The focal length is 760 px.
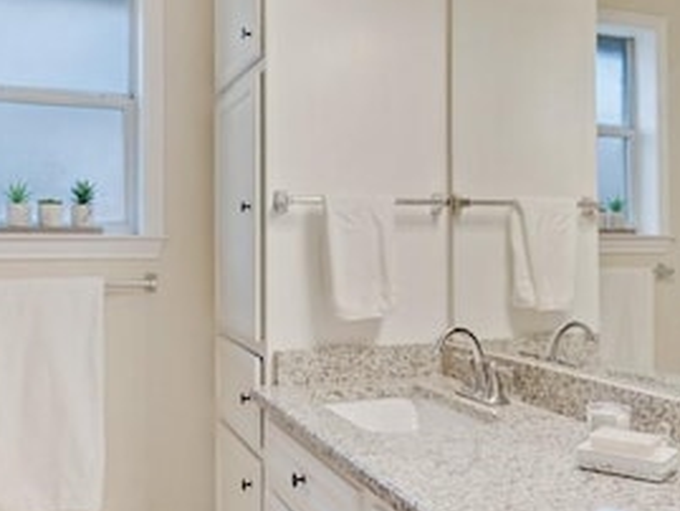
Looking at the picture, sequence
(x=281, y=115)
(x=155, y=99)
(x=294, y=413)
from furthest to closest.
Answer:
(x=155, y=99), (x=281, y=115), (x=294, y=413)

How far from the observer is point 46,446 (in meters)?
2.46

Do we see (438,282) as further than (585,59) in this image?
Yes

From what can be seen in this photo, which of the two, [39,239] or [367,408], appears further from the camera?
[39,239]

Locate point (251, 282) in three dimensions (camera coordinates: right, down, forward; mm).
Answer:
(-256, 76, 2214)

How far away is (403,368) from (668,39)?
3.75ft

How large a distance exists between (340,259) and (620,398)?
83cm

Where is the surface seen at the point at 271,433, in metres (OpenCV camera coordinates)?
(-0.18, 0.47, 2.00)

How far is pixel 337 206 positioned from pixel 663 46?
3.03 ft

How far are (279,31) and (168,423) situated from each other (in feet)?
4.61

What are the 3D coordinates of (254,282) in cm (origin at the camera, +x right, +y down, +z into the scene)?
(-25, 8, 219)

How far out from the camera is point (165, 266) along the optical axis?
2668 millimetres

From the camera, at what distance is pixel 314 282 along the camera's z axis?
2.18 meters

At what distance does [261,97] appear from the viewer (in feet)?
7.01

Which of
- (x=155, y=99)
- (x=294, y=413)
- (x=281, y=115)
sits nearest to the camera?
(x=294, y=413)

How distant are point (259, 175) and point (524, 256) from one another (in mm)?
768

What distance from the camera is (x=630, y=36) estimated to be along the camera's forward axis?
65.6 inches

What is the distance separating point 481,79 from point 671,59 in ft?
2.25

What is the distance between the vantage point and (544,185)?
2.00m

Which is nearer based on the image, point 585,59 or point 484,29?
point 585,59

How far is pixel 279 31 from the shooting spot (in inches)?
83.8

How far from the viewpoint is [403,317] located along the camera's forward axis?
2.28 meters

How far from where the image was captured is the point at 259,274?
2155mm
